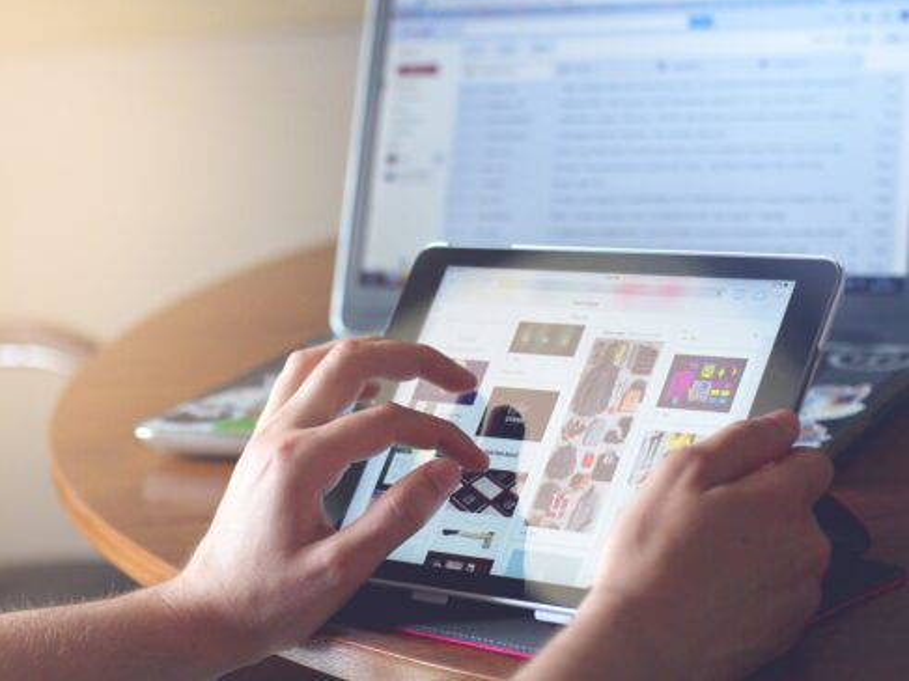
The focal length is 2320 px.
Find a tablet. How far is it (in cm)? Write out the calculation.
Location: (583, 396)
Edge pixels: (340, 523), (818, 258)
Apparent size = √((818 - 340)² + (523 - 258)²) = 547 px
True size ≈ 18.5 cm
Distance = focal length · true size / apparent size = 2320 · 18.5 / 547 = 78.5 cm
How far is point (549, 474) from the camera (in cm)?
77.8
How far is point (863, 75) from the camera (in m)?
1.01
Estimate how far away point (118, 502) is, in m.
0.91
